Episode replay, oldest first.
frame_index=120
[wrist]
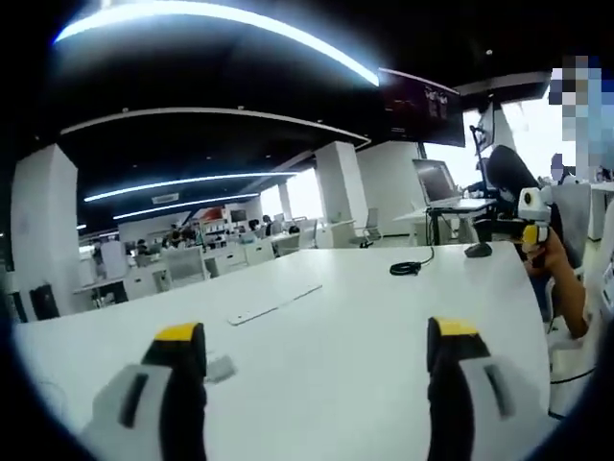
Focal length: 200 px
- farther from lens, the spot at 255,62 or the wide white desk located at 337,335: spot at 255,62
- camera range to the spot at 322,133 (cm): 427.1
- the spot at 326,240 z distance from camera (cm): 334.5
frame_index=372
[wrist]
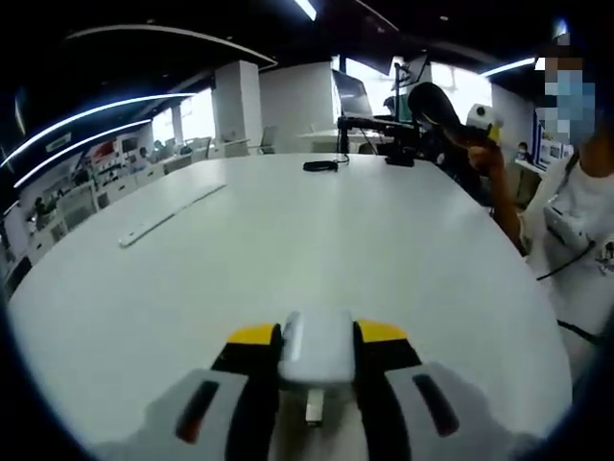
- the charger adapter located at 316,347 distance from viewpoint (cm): 7.7
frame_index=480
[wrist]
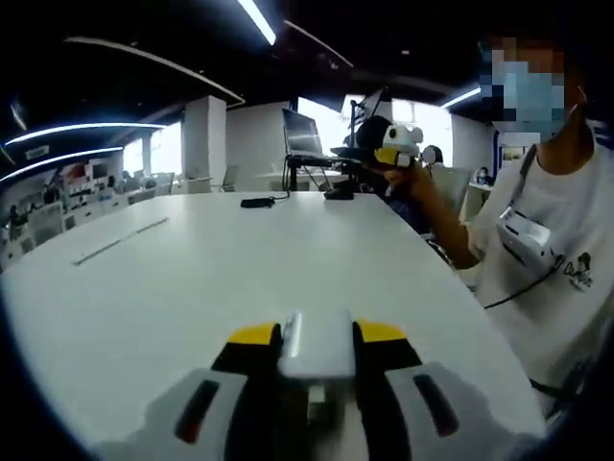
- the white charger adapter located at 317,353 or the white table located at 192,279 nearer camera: white charger adapter
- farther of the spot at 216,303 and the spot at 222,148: spot at 222,148
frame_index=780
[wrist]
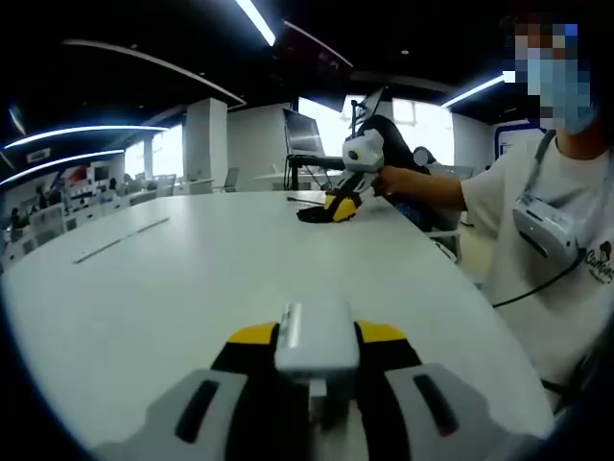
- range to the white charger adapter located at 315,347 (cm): 7.1
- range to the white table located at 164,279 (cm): 17.1
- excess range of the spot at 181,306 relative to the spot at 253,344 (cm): 5.5
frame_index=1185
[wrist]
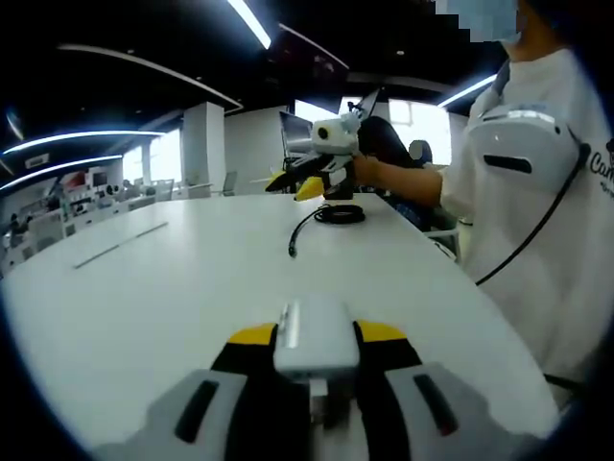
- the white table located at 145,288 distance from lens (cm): 15.6
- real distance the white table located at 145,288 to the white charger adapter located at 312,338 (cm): 19.7
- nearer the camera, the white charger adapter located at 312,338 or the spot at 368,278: white charger adapter located at 312,338
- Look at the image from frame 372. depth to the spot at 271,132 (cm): 310.3
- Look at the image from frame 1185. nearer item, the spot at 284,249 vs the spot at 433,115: spot at 284,249
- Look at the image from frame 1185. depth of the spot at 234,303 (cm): 15.0
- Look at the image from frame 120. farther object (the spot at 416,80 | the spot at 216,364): spot at 416,80
